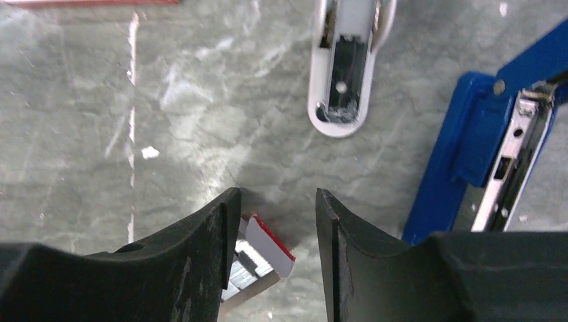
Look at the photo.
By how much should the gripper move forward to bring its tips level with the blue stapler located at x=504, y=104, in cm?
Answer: 0.8 centimetres
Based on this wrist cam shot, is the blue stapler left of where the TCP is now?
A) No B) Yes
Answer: A
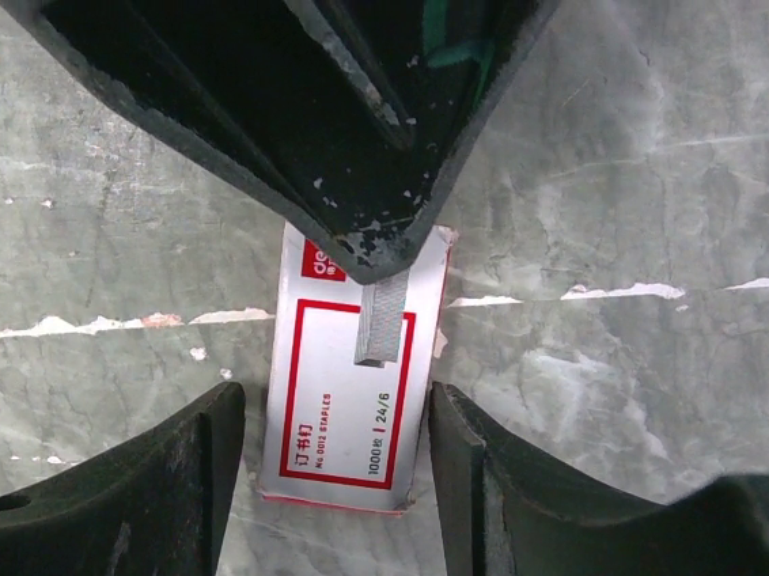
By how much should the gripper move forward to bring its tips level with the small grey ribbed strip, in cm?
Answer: 0.7 centimetres
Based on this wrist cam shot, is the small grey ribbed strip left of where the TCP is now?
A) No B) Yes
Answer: A
